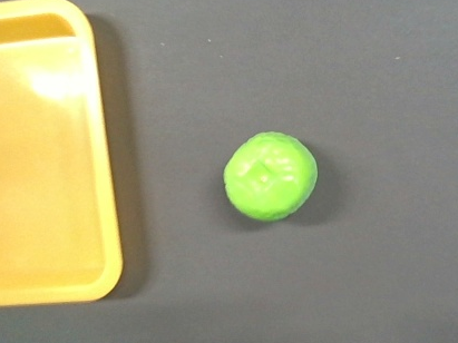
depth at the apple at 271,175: 0.321 meters
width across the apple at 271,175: 0.072 meters
